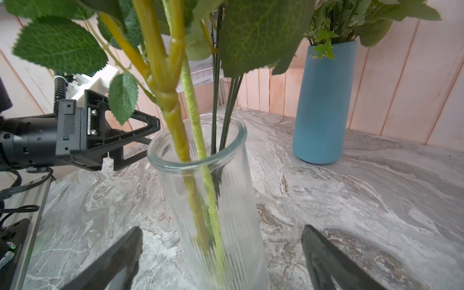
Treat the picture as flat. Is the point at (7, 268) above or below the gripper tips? Below.
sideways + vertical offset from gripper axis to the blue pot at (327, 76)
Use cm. 18.3 cm to the right and 5.9 cm up.
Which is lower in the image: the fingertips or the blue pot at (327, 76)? The fingertips.
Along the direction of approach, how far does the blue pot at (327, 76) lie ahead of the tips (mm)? Around 225 mm.
